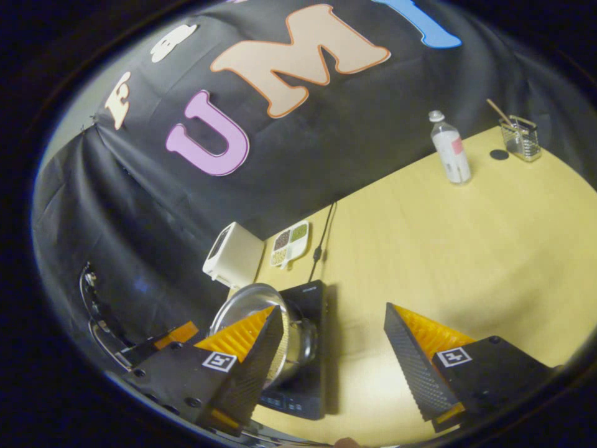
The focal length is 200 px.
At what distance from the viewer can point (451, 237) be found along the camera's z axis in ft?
0.939

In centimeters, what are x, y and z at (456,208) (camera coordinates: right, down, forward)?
(31.7, -3.9, 31.3)

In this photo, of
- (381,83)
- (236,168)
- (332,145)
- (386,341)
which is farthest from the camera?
(236,168)

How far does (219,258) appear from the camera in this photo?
1.906 feet

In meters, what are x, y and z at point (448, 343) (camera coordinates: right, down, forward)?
(0.076, 0.073, 0.064)

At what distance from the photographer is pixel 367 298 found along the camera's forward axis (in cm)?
33.2

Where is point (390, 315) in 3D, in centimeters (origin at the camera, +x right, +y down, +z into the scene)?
(6.3, 7.5, 11.8)

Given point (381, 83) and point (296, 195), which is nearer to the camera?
point (381, 83)

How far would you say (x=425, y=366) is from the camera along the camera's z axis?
52 mm

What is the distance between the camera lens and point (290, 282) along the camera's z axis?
51.1 centimetres

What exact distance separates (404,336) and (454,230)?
0.313m

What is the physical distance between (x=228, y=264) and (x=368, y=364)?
50.4 centimetres

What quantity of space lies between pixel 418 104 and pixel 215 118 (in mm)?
559

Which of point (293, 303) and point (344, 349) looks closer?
point (344, 349)

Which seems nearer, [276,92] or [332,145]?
[276,92]

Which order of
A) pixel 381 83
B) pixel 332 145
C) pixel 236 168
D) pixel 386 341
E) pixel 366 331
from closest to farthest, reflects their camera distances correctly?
pixel 386 341, pixel 366 331, pixel 381 83, pixel 332 145, pixel 236 168

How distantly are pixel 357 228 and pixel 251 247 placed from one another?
0.394m

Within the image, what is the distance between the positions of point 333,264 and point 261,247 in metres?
0.362

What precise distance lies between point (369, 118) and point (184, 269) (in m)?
1.118

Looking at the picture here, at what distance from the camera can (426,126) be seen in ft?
1.341

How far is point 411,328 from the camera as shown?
91mm

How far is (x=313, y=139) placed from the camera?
1.640 ft

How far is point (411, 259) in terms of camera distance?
1.054ft
